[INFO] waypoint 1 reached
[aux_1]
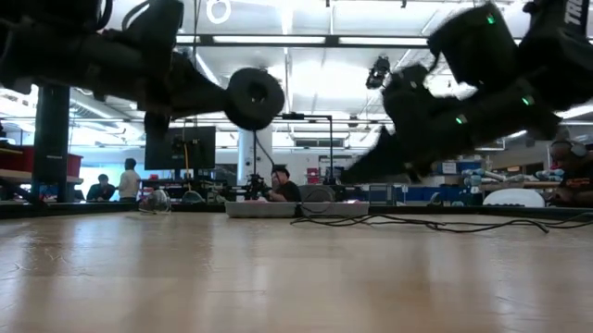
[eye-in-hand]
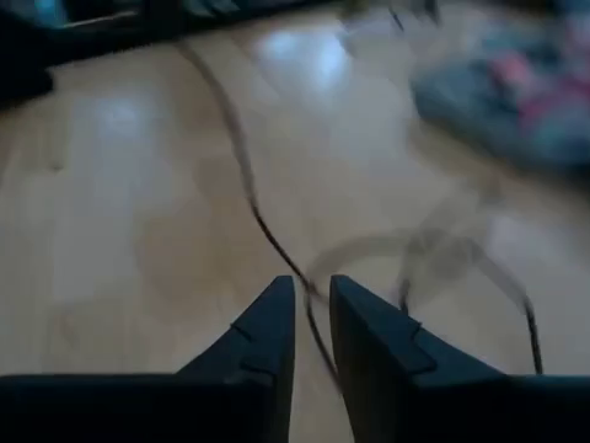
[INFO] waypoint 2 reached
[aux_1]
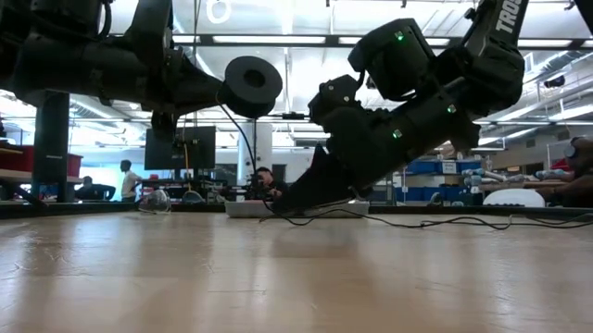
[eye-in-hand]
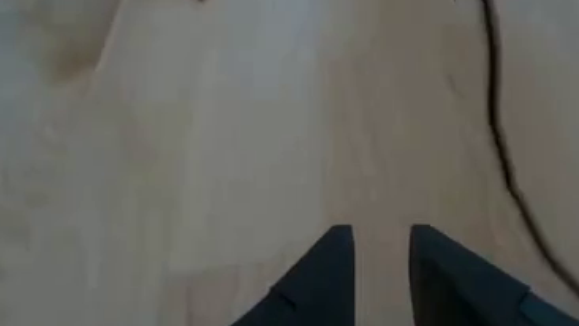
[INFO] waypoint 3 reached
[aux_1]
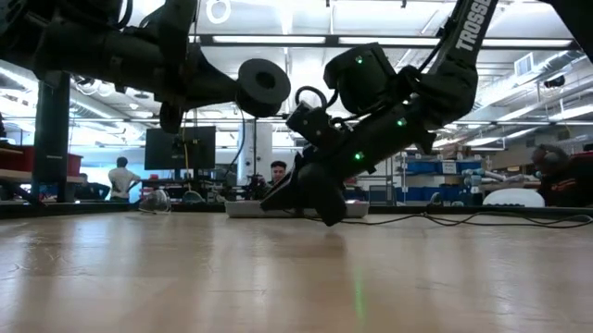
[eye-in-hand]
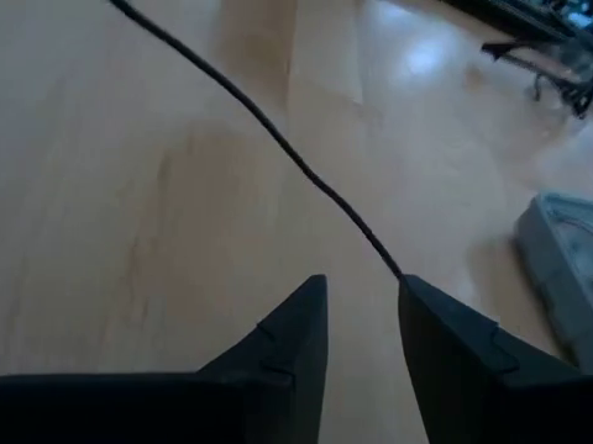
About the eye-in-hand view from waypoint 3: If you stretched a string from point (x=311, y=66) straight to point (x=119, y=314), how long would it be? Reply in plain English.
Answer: Measured point to point, point (x=311, y=66) and point (x=119, y=314) are 16.8 centimetres apart.
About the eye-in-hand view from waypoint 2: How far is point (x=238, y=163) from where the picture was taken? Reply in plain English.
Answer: The scene depth at point (x=238, y=163) is 15.9 centimetres.
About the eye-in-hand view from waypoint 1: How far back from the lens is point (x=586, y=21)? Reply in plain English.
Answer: The camera is separated from point (x=586, y=21) by 33.0 centimetres.
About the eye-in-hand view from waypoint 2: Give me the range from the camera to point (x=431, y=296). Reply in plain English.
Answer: The camera's distance to point (x=431, y=296) comes out to 8.5 centimetres.
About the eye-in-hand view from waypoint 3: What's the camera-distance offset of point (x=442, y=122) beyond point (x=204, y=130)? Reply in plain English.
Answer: Relative to the camera, point (x=442, y=122) is deeper than point (x=204, y=130) by 7.6 centimetres.
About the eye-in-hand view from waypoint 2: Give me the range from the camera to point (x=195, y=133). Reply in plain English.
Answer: Point (x=195, y=133) sits 17.2 centimetres from the camera.
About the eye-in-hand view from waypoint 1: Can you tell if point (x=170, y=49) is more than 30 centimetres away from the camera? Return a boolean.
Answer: true
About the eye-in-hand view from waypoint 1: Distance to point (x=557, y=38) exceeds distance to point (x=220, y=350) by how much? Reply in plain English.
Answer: Measured from the camera, point (x=557, y=38) sits behind point (x=220, y=350) by 25.7 centimetres.
